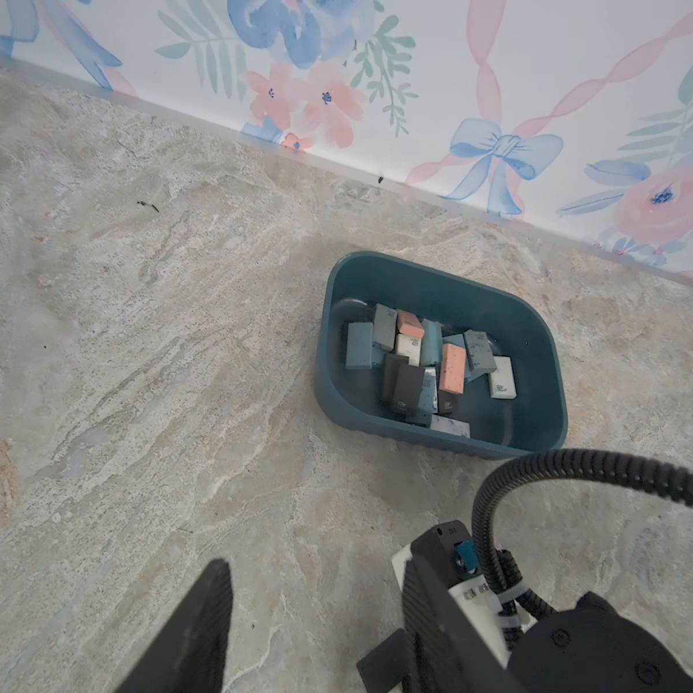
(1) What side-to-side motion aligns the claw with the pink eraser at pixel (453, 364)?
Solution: right by 13.3 centimetres
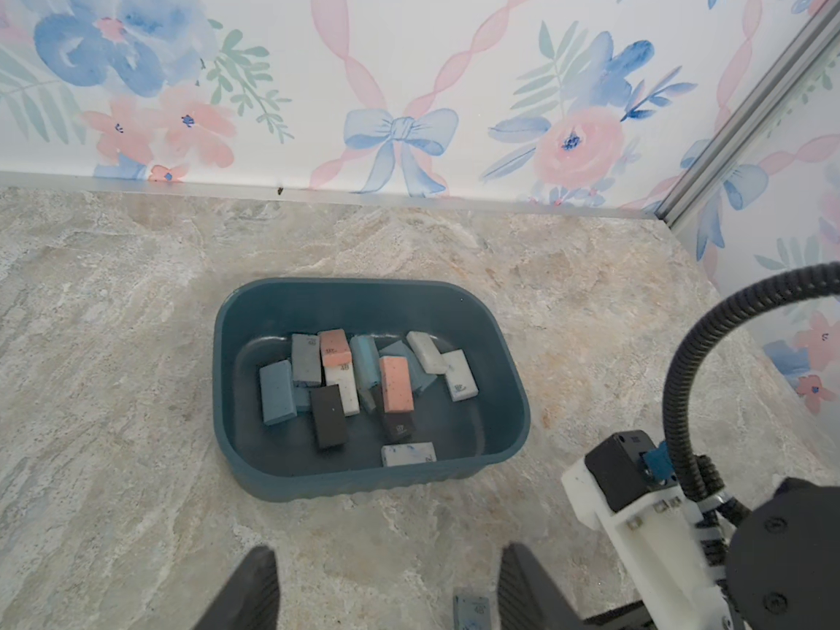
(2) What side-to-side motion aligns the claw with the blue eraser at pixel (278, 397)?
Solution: left by 8.9 centimetres
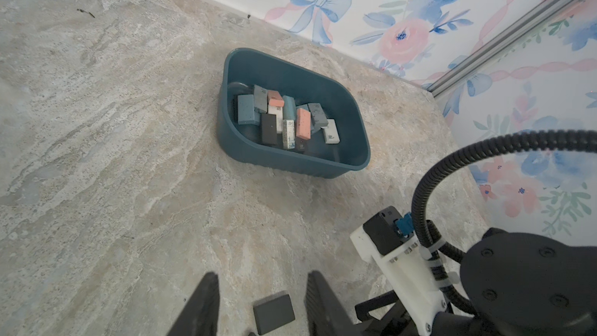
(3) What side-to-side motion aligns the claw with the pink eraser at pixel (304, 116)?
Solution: right by 6.5 centimetres
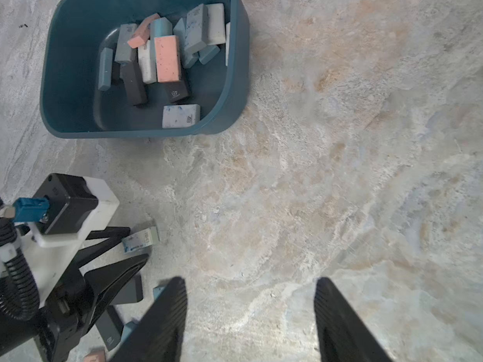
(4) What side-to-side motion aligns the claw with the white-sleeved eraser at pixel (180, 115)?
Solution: left by 8.2 centimetres
